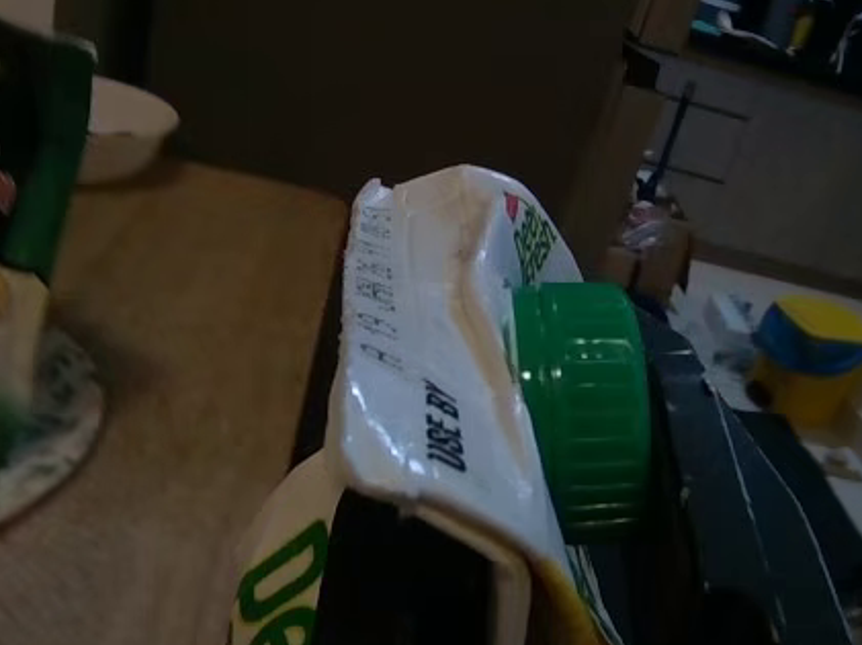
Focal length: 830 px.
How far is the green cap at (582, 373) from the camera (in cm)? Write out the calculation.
Real size ≈ 2.5 cm
Endpoints: (572, 282), (601, 541)
Size in the image = √((601 - 572)² + (541 - 282)²) = 261 px
Distance = focal length · real size / size in the image = 830 · 2.5 / 261 = 8.0 cm
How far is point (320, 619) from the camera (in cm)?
6.3
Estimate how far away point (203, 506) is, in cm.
33.2
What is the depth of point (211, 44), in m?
0.847
